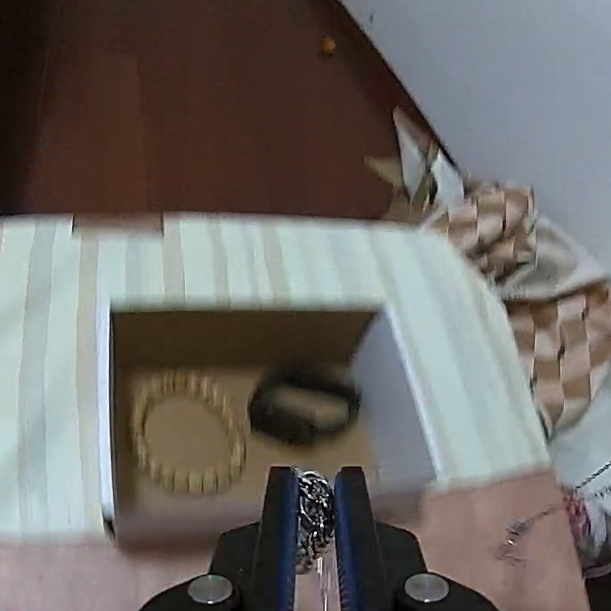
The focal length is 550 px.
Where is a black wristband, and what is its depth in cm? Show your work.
Pixel: (269, 419)
Edge pixels: (288, 445), (321, 366)
Size in pixels = √((321 - 288)² + (445 - 366)²) = 86 px
Physical size ≈ 5.8 cm
Distance = focal length · physical size / size in pixels = 550 · 5.8 / 86 = 37.1 cm
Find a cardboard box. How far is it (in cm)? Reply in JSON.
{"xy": [235, 347], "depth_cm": 35.4}
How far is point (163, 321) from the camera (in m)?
0.315
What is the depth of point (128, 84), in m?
1.246
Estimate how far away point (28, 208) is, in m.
0.950
